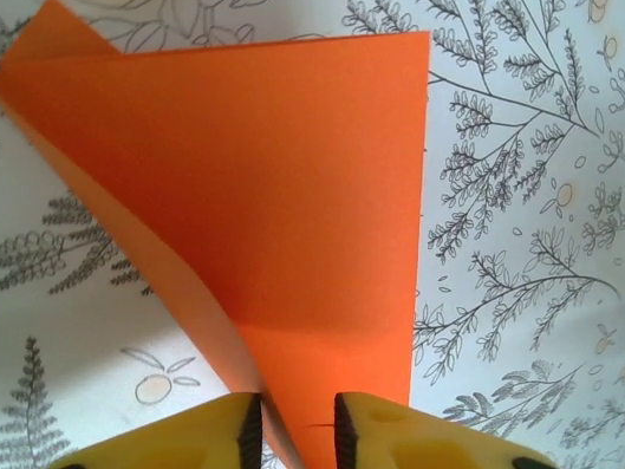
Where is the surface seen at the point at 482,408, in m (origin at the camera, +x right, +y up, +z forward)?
(0.067, -0.069, 0.183)

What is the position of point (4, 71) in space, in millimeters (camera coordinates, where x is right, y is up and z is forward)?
(-56, 30, 81)

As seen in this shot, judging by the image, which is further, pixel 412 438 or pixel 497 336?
pixel 497 336

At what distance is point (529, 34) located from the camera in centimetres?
15.0

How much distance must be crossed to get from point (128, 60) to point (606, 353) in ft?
0.800

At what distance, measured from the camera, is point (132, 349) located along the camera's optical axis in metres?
0.105

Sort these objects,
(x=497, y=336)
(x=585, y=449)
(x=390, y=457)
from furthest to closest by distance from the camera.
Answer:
(x=585, y=449)
(x=497, y=336)
(x=390, y=457)

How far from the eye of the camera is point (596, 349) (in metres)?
0.220

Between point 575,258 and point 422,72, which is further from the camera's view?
point 575,258

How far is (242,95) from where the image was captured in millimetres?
98

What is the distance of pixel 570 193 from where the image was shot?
180mm

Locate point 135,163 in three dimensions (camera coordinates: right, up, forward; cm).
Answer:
(-3.7, 1.5, 9.5)

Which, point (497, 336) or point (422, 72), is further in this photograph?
point (497, 336)

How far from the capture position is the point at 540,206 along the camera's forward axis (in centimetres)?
17.3

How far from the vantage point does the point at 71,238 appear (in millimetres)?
93

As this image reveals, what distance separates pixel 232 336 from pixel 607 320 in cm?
19.0

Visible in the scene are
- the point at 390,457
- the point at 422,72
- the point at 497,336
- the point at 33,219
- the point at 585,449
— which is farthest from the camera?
the point at 585,449

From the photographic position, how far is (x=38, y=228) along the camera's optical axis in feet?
0.294

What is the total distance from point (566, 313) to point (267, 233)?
0.495 feet

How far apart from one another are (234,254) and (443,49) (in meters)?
0.083

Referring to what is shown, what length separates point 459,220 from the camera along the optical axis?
15.2 centimetres

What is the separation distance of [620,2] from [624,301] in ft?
0.434

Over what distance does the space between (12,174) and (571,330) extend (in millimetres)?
214
